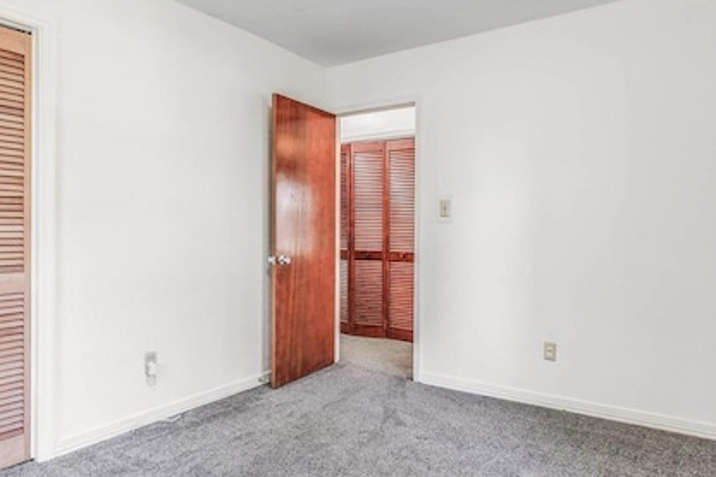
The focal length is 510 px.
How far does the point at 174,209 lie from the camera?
2.96m

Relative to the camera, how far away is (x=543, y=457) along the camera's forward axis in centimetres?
243

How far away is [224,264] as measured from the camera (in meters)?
3.29

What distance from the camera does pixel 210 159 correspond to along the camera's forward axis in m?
3.20

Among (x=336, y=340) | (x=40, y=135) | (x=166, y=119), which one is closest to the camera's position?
(x=40, y=135)

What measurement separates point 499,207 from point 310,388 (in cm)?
177

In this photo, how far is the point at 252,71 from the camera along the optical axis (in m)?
3.49

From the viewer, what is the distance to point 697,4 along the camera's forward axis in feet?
8.89

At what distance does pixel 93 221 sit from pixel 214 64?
1.28 m

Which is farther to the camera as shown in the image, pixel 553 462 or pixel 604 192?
pixel 604 192

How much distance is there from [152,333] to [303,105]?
1899 mm

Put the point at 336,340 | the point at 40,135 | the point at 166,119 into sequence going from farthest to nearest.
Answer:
1. the point at 336,340
2. the point at 166,119
3. the point at 40,135

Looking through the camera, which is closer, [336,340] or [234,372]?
[234,372]

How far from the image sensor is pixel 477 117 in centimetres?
340

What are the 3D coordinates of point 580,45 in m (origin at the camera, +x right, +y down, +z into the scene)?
(1.33, -1.15, 3.04)

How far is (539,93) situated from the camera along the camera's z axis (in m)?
3.17

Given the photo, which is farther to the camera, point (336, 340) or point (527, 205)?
point (336, 340)

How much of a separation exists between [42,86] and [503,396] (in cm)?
313

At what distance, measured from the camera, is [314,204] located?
3.85 metres

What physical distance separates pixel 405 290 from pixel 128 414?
115 inches

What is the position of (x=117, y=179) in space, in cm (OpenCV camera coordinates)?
(-127, -31, 267)

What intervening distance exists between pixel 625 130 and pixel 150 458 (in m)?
3.06

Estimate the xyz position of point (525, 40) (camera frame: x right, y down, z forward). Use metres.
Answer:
(1.06, -1.25, 3.22)
